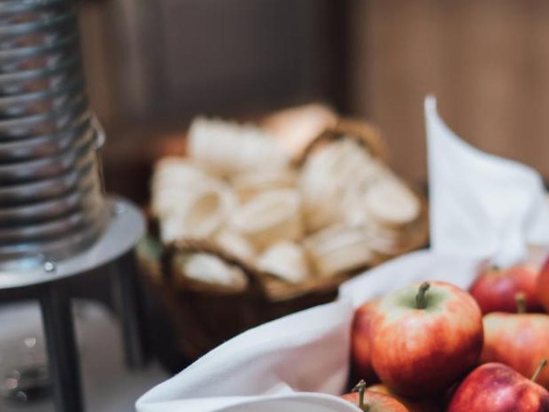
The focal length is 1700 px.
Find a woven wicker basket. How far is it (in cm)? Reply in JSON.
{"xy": [261, 291], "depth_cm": 121.2}
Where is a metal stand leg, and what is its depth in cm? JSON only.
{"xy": [63, 363], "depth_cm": 116.2}
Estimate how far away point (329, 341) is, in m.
1.11
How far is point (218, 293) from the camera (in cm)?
122.0
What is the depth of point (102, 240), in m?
1.19
